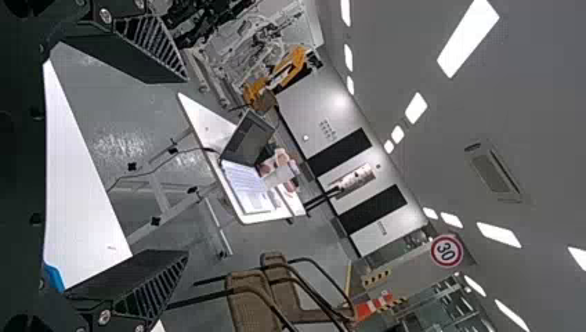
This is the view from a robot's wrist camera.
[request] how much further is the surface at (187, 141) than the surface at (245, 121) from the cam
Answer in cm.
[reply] 165 cm
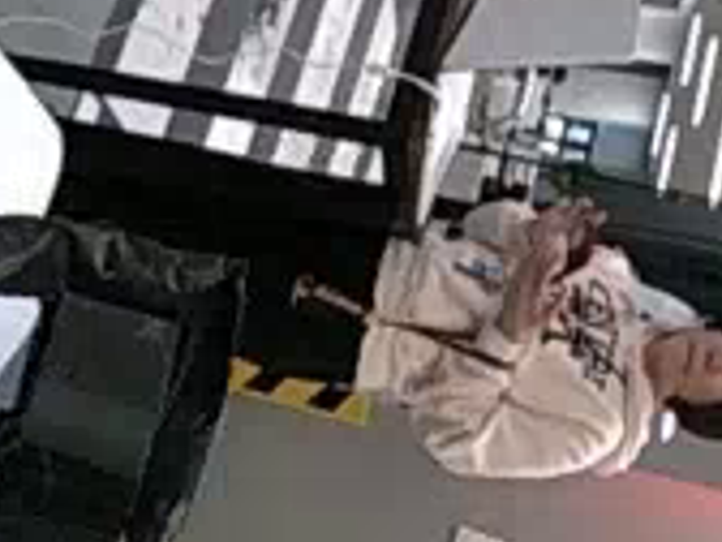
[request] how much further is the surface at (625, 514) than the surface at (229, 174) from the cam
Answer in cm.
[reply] 50 cm
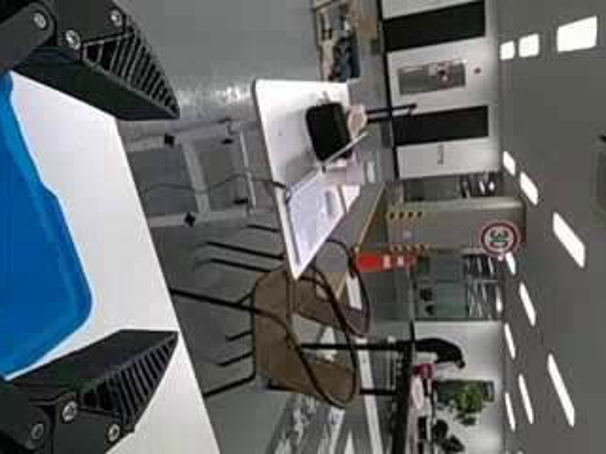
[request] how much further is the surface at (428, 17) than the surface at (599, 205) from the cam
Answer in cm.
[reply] 432 cm
